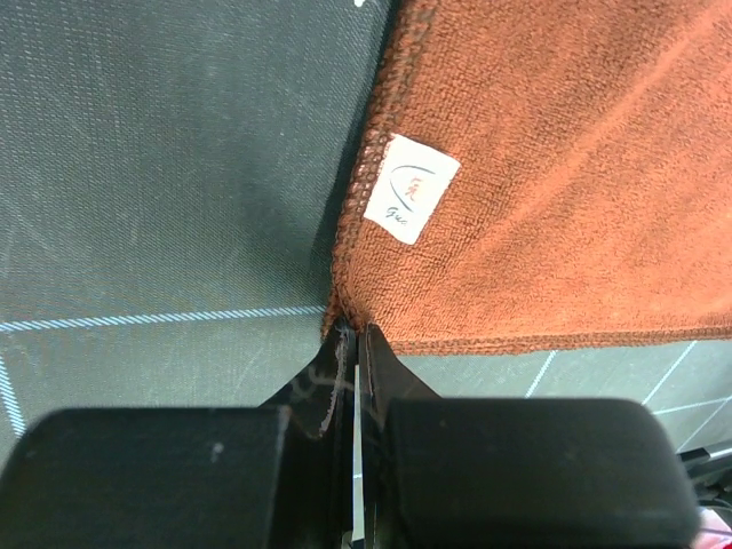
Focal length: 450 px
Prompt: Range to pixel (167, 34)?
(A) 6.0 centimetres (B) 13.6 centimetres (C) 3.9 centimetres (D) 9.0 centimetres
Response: D

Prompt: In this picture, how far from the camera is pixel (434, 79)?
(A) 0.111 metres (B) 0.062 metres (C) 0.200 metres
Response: A

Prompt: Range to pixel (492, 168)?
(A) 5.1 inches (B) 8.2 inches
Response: A

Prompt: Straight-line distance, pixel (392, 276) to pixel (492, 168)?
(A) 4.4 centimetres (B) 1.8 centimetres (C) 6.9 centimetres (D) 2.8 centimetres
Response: A

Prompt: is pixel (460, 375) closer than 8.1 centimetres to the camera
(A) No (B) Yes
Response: A

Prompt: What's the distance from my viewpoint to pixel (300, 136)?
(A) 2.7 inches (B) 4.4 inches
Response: B

